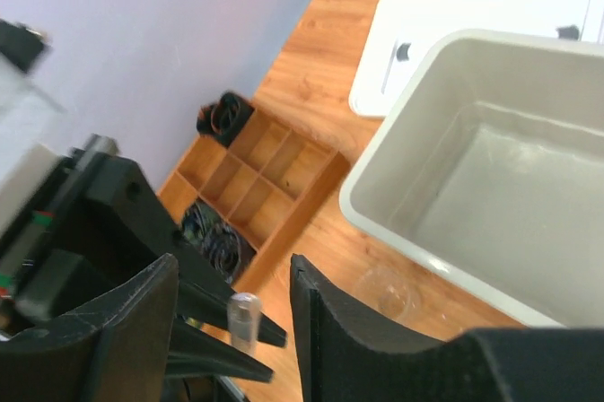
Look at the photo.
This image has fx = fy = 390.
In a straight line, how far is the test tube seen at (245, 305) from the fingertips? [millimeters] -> ~36 mm.
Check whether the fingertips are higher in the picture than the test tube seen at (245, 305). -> Yes.
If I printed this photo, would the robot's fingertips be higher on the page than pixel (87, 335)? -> Yes.
